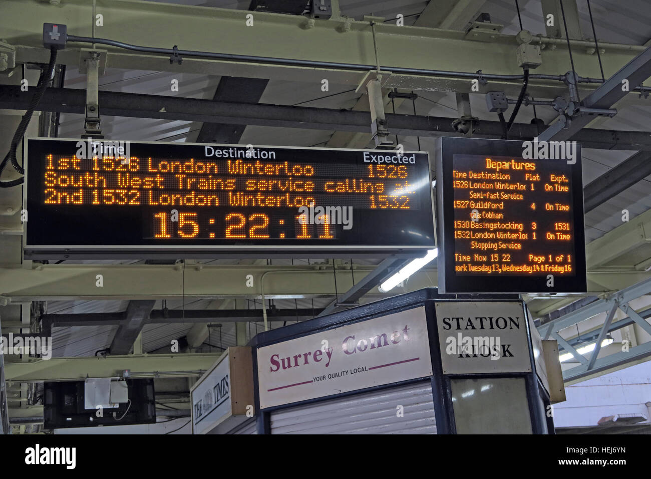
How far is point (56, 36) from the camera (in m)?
4.641
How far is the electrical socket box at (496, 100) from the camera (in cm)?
553.9
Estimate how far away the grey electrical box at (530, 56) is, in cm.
575.4
